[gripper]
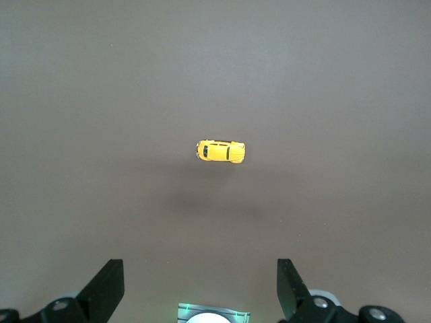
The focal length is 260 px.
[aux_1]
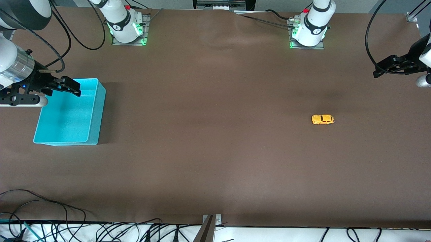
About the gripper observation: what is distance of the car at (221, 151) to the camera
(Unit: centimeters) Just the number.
57.1
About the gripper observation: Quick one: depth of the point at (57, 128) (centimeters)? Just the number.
61.2
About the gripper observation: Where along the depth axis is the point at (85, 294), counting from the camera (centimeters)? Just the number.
11.5
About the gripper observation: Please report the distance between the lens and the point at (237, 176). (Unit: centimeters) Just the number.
61.6
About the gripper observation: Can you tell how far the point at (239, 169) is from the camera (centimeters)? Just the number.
61.2
